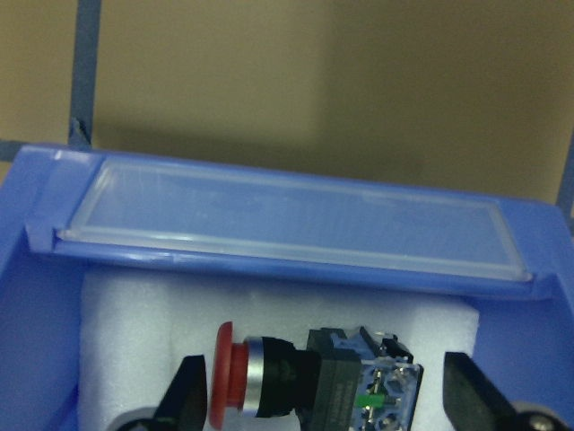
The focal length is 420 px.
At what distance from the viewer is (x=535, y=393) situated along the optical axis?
15.5cm

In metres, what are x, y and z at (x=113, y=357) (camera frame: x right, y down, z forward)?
(-0.075, 0.060, 0.178)

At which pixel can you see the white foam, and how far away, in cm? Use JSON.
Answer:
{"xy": [134, 315], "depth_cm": 17.5}

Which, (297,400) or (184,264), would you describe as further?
(297,400)

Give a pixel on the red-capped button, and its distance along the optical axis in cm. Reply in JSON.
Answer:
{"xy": [305, 386], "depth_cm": 15.4}

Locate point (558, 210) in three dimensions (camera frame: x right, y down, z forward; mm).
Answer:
(105, -3, 162)

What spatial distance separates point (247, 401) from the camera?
0.152 metres

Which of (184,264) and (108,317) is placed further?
(108,317)

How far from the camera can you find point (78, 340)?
174mm

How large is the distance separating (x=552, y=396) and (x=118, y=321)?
0.556 ft

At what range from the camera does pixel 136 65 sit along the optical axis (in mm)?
186

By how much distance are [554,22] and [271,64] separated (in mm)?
136

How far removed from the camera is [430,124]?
20.2cm

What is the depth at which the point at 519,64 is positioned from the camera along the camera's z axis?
0.650 ft

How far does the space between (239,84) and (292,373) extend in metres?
0.127

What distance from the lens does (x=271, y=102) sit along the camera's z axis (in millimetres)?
194

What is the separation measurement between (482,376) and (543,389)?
1.76 inches

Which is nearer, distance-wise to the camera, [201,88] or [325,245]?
[325,245]

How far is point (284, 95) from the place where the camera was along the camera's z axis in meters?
0.194
